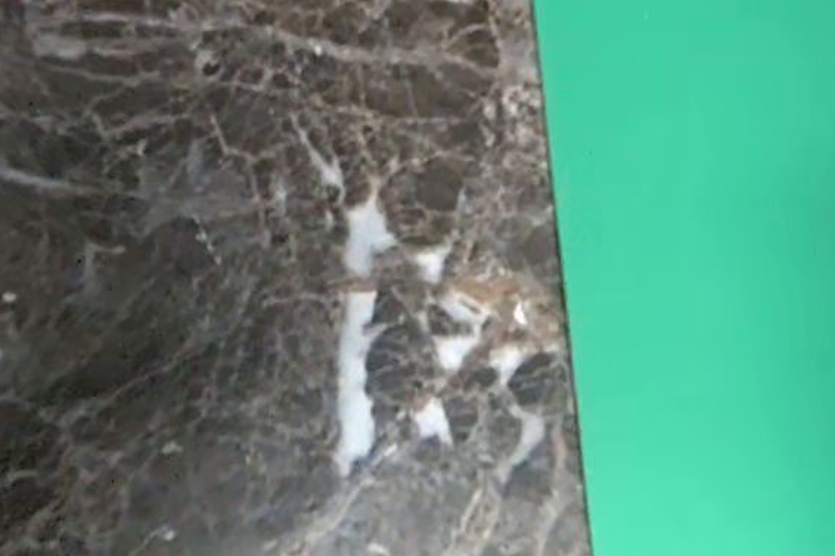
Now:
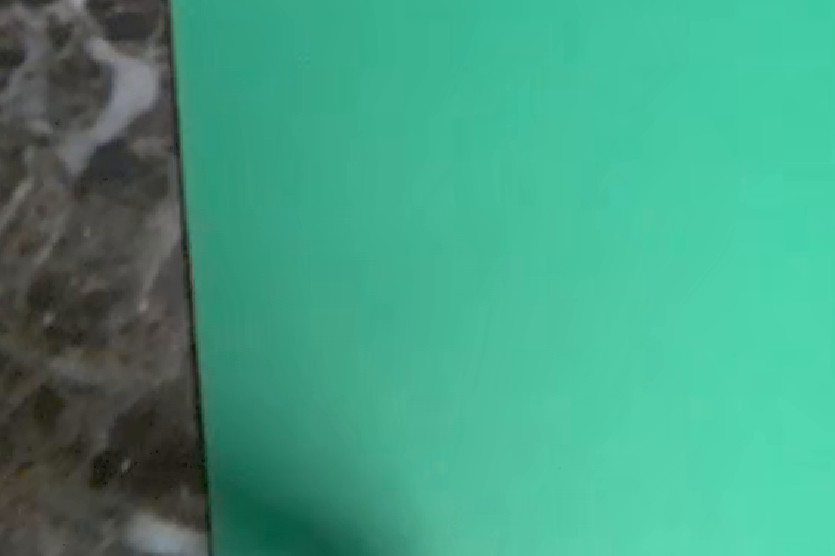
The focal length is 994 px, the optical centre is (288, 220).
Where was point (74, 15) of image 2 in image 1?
[501, 392]
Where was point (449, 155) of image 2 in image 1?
[696, 456]
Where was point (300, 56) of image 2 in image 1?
[616, 404]
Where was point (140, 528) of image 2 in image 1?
out of view
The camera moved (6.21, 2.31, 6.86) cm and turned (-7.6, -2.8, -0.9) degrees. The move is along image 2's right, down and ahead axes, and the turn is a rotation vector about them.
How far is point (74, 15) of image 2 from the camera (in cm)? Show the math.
Match in image 1: (501, 392)
Lens distortion: small, but non-square pixels can throw off triangulation
Depth ≈ 9.2 cm
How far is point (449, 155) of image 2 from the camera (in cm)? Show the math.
Match in image 1: (696, 456)
Lens distortion: small, but non-square pixels can throw off triangulation
Depth ≈ 10.4 cm
